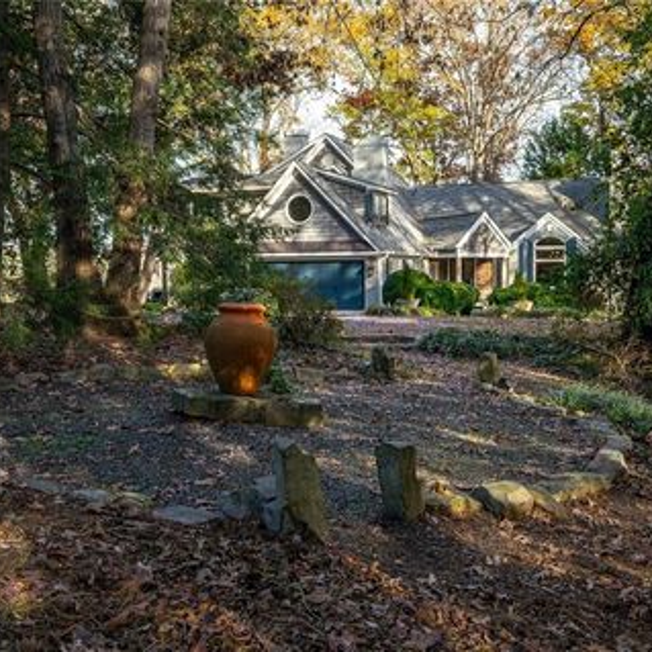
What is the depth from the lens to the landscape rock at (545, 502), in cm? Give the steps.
Edge pixels: (527, 487), (567, 514)
Actual size across the view ≈ 33.9 cm
Apparent size = √((567 - 527)² + (514 - 487)²) = 48 px
Focal length ≈ 840 px
Depth = focal length · actual size / apparent size = 840 · 33.9 / 48 = 593.2 cm
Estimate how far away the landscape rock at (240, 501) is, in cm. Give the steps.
Edge pixels: (218, 502), (262, 502)
Actual size across the view ≈ 25.7 cm
Apparent size = 262 - 218 = 44 px
Depth = focal length · actual size / apparent size = 840 · 25.7 / 44 = 490.6 cm
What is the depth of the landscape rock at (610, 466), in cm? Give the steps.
Edge pixels: (586, 466), (628, 466)
Actual size across the view ≈ 35.0 cm
Apparent size = 628 - 586 = 42 px
Depth = focal length · actual size / apparent size = 840 · 35.0 / 42 = 700.0 cm
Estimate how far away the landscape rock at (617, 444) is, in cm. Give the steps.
Edge pixels: (604, 439), (633, 446)
Actual size across the view ≈ 28.2 cm
Apparent size = √((633 - 604)² + (446 - 439)²) = 30 px
Depth = focal length · actual size / apparent size = 840 · 28.2 / 30 = 789.6 cm
